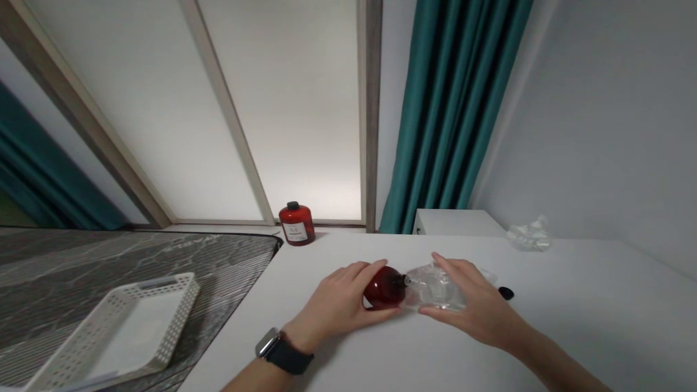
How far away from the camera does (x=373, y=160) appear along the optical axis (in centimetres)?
126.6

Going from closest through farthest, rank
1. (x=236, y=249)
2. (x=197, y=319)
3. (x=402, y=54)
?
(x=197, y=319)
(x=236, y=249)
(x=402, y=54)

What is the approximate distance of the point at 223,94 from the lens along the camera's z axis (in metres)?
1.263

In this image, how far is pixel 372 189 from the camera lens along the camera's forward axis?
55.03 inches

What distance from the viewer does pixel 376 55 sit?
961mm

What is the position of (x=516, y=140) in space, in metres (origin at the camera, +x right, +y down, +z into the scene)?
(0.885, -0.387, 1.033)

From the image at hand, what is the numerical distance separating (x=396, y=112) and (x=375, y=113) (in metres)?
0.149

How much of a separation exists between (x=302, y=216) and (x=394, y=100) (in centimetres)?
101.7

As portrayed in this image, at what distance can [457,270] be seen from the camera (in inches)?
10.82

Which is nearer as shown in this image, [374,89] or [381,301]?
[381,301]

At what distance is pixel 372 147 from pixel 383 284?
3.479 feet

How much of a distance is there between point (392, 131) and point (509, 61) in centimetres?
62.7

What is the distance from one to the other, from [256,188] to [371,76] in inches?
49.68

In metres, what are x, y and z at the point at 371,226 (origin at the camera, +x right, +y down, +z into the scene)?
(0.176, 0.310, 1.611)

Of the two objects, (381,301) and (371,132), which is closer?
(381,301)

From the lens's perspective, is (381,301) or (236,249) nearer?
(381,301)

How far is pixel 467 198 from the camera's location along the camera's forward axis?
1.249 metres

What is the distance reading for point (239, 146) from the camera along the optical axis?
1491mm

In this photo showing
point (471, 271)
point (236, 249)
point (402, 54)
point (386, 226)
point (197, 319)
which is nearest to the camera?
point (471, 271)

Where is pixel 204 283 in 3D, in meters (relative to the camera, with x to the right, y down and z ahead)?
(-0.437, 0.358, 0.718)

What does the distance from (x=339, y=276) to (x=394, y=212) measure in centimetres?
107.8

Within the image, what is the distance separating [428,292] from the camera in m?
0.282

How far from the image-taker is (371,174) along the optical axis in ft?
4.362
